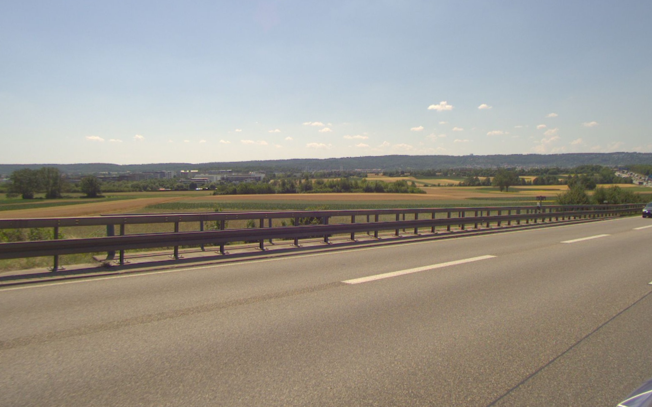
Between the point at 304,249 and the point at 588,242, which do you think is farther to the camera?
the point at 588,242

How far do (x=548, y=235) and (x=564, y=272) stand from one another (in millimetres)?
10256

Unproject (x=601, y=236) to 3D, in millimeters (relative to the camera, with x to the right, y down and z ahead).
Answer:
(11276, 1299, 18156)

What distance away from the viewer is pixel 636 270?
956 cm

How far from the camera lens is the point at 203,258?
10.3m

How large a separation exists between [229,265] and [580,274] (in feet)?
24.7

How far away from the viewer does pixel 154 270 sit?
8.83 metres

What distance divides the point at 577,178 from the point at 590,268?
4275 centimetres

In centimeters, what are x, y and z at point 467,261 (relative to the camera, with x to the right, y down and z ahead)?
(348, 137, 1066)

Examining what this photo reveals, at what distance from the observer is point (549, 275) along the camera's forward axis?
884 cm

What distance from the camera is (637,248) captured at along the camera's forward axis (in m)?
13.9

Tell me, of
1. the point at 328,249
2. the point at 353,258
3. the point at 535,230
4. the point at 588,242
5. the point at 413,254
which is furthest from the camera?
the point at 535,230

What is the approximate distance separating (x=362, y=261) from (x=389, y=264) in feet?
2.26

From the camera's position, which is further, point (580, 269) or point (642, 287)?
point (580, 269)

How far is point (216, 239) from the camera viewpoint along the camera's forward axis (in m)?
10.6

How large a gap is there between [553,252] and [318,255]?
6.83 m

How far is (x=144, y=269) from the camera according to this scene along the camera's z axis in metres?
8.89

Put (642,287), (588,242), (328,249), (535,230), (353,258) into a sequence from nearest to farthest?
(642,287), (353,258), (328,249), (588,242), (535,230)

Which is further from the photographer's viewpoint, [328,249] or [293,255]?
[328,249]

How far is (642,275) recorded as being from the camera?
350 inches

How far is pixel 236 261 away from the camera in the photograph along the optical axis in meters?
10.3

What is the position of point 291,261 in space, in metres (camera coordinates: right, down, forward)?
(-0.87, 1.38, 10.27)

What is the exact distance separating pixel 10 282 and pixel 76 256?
272 centimetres
